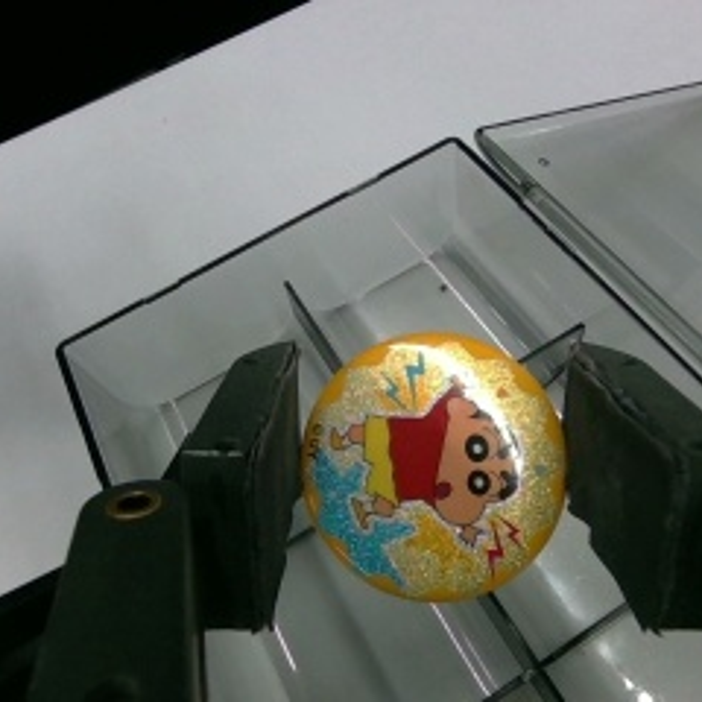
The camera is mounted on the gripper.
[request] For a 0.62 inches opening, is the glittery gold round badge narrow enough? Return a boolean.
[reply] false
[request] Tell me which of the box and the glittery gold round badge is more distant from the lens.
[reply] the box
